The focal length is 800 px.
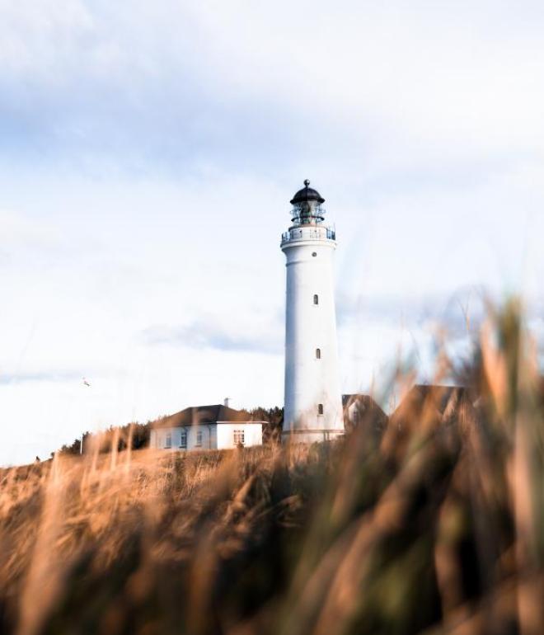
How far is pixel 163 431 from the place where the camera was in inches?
147

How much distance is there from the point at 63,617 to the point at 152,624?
0.34 m

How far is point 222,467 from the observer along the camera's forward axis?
3.69m

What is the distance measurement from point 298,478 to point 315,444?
62 centimetres

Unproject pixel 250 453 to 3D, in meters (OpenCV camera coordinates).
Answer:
(-0.13, 0.84, 4.94)

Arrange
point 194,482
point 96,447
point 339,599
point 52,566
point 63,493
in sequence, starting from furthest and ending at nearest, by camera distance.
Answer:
point 194,482
point 96,447
point 63,493
point 52,566
point 339,599

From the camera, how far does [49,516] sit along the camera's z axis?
323 cm

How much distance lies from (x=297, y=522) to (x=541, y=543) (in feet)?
3.25

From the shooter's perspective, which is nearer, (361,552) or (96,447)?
(361,552)

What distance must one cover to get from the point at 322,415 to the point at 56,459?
1.55 meters

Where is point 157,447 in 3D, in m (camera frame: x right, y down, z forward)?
(-0.67, 0.76, 4.64)

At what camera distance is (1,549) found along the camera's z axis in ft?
10.1

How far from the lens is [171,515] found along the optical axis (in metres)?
3.17

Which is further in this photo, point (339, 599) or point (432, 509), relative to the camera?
point (432, 509)

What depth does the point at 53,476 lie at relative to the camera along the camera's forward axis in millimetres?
3934

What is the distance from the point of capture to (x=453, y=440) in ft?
9.27

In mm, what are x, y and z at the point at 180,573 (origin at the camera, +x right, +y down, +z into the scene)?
(-265, 745, 2324)

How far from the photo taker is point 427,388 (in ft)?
10.1

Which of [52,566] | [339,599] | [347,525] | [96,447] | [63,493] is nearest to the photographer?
[339,599]

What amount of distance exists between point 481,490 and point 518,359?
1.59ft

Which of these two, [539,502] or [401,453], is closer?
[539,502]

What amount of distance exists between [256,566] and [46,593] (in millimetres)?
595

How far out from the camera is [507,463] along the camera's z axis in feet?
6.95
